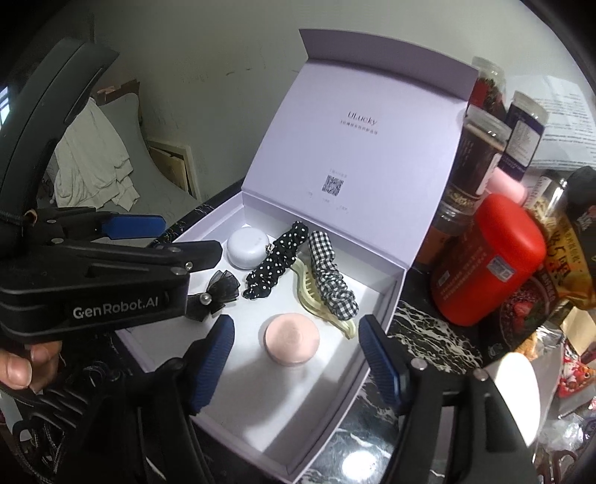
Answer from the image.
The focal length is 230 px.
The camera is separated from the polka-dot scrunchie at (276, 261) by 24.4 centimeters.
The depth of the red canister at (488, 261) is 16.7 centimeters.
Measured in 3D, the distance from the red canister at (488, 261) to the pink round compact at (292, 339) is 20.7 centimeters.
